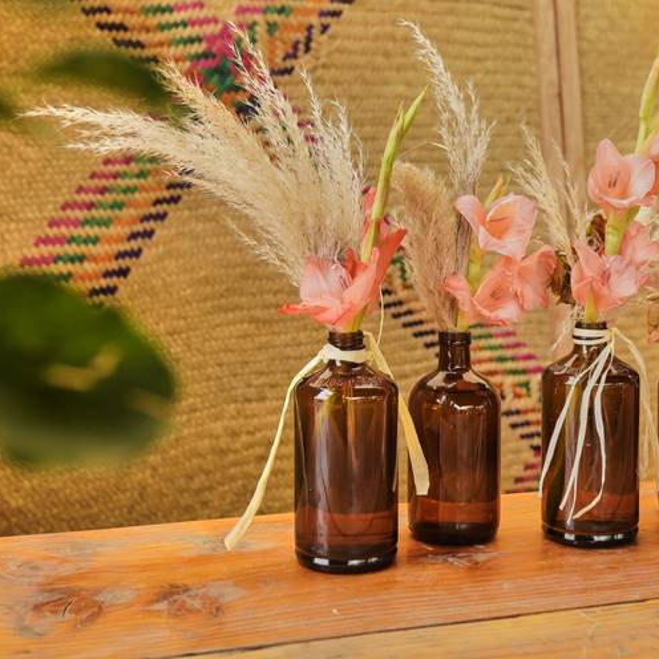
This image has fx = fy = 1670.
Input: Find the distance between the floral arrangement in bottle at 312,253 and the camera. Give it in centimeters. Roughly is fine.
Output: 134
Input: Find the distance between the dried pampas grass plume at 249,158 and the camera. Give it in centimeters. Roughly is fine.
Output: 131
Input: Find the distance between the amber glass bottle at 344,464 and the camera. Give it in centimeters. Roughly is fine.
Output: 133
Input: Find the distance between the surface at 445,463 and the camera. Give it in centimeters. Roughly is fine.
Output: 140
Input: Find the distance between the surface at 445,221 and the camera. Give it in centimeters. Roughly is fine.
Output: 137
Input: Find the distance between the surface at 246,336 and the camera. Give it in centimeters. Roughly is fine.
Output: 182
